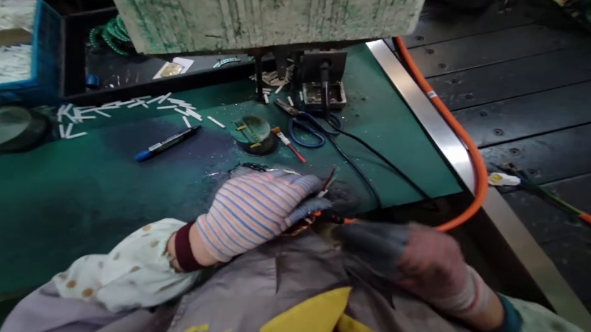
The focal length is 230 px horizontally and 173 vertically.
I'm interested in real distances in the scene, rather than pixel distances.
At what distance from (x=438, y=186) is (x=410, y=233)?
206 millimetres

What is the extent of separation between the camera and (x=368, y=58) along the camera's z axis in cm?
45.6

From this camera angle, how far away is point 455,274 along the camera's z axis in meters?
0.212

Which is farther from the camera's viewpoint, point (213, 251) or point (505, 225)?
point (505, 225)

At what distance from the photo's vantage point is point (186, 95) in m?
0.417

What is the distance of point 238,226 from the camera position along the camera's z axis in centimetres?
20.7

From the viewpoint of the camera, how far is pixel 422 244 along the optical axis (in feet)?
0.711

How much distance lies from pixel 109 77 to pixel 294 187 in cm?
50.9

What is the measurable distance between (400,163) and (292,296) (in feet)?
0.983

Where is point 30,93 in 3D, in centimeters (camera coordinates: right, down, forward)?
(-45.3, -16.4, 33.7)

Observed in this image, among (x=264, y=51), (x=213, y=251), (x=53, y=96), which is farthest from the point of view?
(x=53, y=96)

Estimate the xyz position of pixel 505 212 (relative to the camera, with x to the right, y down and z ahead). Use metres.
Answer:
(0.323, 0.094, 0.390)

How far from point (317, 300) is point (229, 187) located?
0.147 meters

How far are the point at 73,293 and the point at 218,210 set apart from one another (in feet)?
0.623

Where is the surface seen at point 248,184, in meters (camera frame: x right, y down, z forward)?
(-0.047, 0.024, 0.220)

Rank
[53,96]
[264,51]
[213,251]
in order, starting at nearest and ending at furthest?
[213,251] < [264,51] < [53,96]

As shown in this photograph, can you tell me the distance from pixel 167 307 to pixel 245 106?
39.8cm

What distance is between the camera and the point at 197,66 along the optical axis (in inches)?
17.21

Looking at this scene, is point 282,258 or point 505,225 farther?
point 505,225

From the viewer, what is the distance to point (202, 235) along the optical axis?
0.698 feet

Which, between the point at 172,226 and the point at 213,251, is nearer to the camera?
the point at 213,251

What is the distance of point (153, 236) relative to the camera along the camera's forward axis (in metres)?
0.236

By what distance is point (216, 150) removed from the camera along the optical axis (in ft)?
1.279
